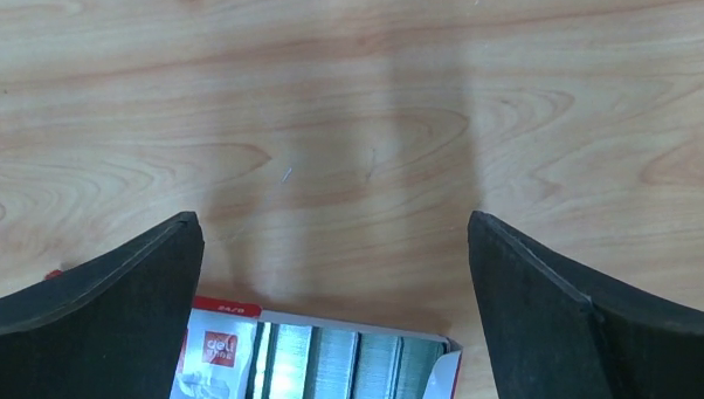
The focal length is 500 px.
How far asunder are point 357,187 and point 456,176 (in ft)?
0.101

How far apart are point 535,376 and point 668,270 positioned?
0.284 feet

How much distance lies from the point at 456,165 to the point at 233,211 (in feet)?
0.231

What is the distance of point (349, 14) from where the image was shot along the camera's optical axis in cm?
14.7

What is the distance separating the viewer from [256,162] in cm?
15.4

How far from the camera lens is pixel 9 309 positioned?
0.077m

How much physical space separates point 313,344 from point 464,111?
8.5 cm

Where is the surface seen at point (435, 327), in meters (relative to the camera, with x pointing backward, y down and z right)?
(-0.162, 0.040, 0.026)

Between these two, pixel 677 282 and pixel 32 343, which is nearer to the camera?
pixel 32 343

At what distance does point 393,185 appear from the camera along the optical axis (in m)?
0.155

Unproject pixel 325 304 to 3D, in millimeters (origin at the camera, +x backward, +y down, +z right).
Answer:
(-161, 33, -8)

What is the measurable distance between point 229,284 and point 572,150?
0.114m

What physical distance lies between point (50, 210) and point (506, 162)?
0.144 metres

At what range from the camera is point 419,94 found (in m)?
0.151

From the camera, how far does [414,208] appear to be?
0.157m

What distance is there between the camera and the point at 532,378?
0.340ft

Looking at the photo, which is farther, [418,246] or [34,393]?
[418,246]

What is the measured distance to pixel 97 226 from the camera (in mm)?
157

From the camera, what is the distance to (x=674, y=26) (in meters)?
0.149

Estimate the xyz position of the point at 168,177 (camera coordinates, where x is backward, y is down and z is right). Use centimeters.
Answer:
(-15.4, -0.7, -5.7)

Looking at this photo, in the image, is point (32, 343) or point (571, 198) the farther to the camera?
point (571, 198)
